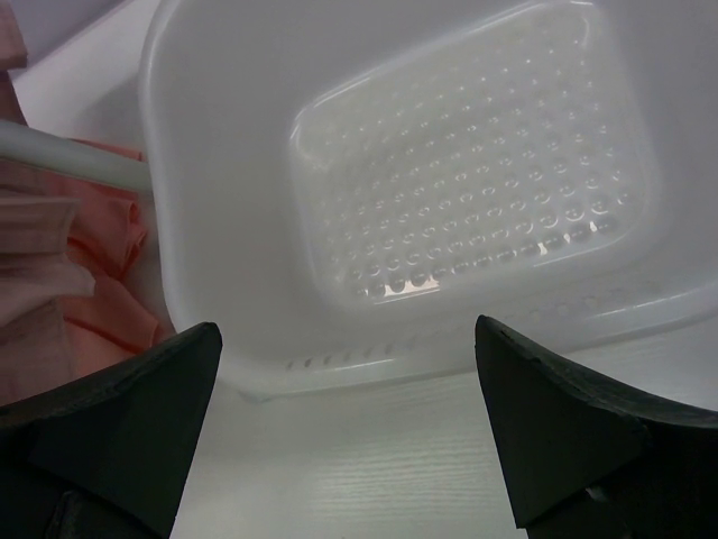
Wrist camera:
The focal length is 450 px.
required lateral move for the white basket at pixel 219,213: left
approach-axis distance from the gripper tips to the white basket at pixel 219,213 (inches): 6.5
